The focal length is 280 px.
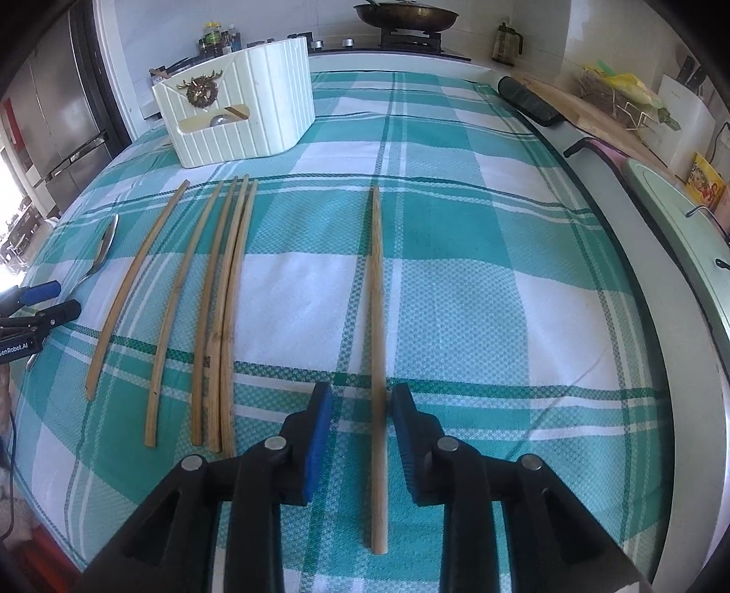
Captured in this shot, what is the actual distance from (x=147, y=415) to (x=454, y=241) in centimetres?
21.9

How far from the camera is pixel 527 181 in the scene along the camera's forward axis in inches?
8.63

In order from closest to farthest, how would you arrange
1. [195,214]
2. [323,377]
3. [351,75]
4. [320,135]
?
[323,377], [195,214], [320,135], [351,75]

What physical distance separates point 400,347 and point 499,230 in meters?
0.121

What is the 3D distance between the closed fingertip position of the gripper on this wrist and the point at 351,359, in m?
0.018

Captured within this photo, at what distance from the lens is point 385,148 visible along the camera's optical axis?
0.248m

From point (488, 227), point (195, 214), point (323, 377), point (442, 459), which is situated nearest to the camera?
point (442, 459)

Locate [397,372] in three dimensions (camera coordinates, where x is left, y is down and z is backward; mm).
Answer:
(-18, 28, -134)

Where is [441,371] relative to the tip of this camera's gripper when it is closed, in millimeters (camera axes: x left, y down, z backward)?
(-39, -9, -3)

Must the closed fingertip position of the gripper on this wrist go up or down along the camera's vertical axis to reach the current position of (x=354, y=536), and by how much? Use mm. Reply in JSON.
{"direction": "down", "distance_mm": 58}

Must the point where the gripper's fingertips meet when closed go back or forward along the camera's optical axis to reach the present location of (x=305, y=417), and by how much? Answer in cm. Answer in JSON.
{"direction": "back", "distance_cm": 3.8}

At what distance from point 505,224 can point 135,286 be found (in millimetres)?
292

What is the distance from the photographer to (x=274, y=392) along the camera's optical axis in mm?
130

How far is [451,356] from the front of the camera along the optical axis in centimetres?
13.6

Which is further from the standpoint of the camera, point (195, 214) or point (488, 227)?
point (195, 214)

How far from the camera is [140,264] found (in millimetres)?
180

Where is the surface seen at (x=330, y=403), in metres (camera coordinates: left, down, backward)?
(0.013, 0.036, -0.112)

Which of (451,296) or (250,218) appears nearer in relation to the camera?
(451,296)

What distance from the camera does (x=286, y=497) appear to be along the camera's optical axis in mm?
65

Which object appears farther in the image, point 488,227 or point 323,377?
point 488,227

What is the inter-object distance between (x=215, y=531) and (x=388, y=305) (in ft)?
0.434

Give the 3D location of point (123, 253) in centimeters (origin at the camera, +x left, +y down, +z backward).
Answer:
(22.7, -5.9, -19.3)

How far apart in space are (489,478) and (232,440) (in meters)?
0.110

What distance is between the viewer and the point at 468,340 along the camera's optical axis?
14.1cm

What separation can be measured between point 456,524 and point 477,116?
1.532 ft

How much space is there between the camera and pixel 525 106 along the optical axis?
0.283m

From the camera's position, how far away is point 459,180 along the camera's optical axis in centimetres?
21.6
